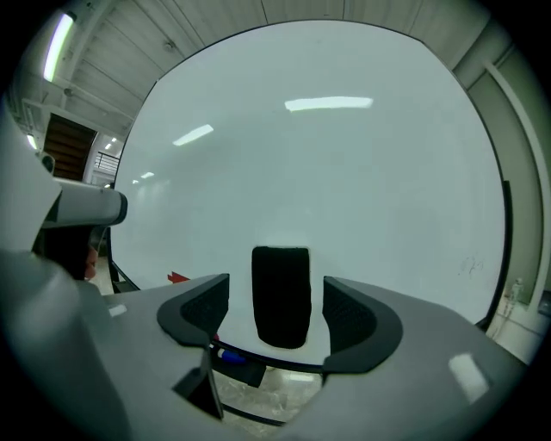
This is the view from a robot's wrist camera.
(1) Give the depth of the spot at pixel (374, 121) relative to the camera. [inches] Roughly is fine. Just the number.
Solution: 6
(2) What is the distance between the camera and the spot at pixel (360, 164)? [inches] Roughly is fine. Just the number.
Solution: 6
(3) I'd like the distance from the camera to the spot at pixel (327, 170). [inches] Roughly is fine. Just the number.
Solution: 6
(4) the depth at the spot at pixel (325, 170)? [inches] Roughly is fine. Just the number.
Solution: 6
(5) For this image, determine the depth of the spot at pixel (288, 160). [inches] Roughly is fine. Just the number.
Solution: 6
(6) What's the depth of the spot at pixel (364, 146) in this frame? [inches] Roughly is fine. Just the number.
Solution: 6
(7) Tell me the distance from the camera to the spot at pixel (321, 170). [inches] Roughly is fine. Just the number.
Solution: 6
